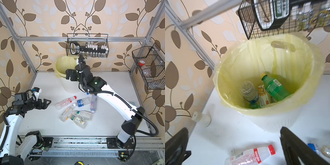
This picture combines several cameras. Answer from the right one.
<question>Estimate the distance between the fingertips and the bin at pixel (270,121). Write numbers in words.</question>
<answer>Nineteen centimetres.</answer>
